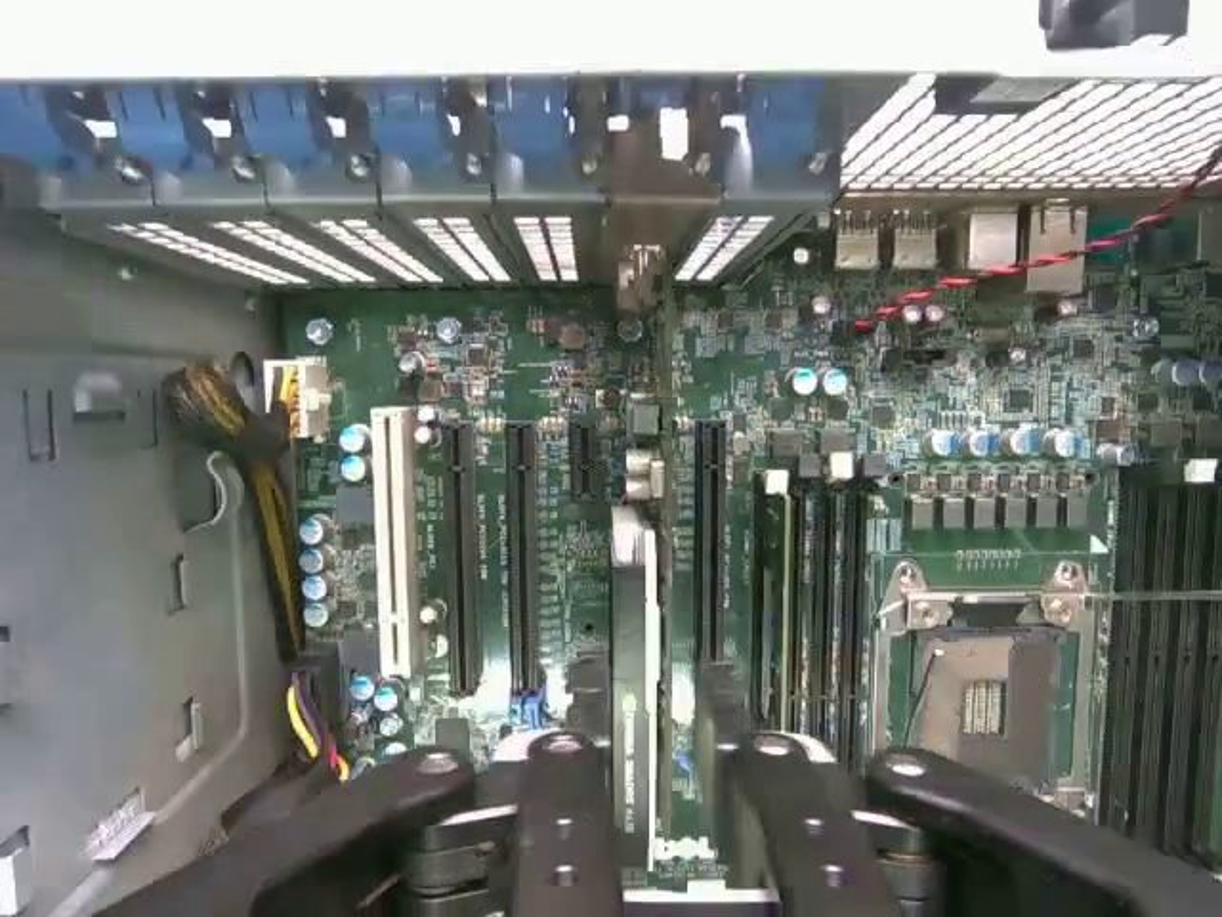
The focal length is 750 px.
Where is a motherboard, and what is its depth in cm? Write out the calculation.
Location: (596, 501)
Opposite edges: (303, 596), (1209, 538)
Size in the image = √((1209 − 303)² + (596 − 538)²) = 908 px
Actual size ≈ 30.1 cm
Depth = focal length × actual size / size in the image = 750 × 30.1 / 908 = 24.9 cm
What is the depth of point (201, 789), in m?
0.198
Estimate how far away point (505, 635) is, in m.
0.251
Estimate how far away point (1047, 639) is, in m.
0.255
